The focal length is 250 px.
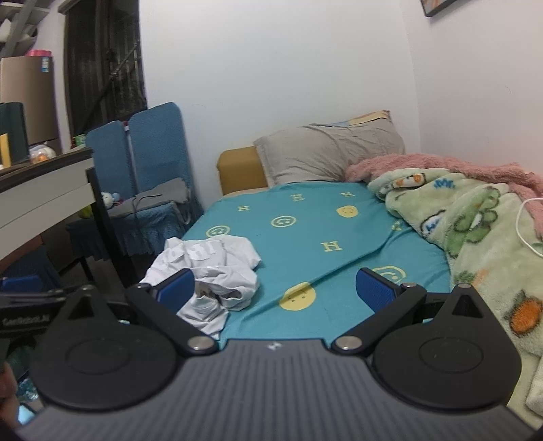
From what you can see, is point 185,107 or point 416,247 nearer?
point 416,247

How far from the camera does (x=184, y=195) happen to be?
1209 millimetres

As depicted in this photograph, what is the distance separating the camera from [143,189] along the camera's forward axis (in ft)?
4.594

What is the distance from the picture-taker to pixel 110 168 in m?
1.344

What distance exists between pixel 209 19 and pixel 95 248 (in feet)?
4.722

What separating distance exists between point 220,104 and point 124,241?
34.39 inches

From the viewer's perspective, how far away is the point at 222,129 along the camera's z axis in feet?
4.281

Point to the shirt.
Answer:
(206, 271)

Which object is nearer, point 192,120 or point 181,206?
point 181,206

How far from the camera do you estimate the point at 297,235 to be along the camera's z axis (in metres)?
0.671

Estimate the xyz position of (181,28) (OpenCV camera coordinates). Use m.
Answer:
(-0.559, -1.072, 1.120)

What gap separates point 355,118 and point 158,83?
44.99 inches

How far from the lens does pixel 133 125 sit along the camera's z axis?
4.266 ft

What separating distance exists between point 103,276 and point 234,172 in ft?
3.592

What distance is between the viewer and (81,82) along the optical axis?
136.2 cm

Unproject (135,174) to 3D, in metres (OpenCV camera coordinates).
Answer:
(-0.865, -0.223, 1.374)

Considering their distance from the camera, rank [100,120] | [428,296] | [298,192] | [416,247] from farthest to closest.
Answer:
[100,120] > [298,192] > [416,247] > [428,296]

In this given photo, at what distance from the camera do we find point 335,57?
1.118m
